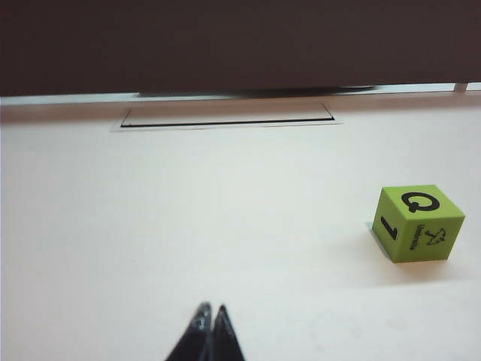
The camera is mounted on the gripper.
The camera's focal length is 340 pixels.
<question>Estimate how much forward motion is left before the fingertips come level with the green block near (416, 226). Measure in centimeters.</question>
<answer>Roughly 17.4 cm</answer>
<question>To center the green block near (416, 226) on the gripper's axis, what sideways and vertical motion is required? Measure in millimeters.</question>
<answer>Right by 152 mm, down by 95 mm</answer>
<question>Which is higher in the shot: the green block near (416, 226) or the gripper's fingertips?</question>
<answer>The green block near (416, 226)</answer>
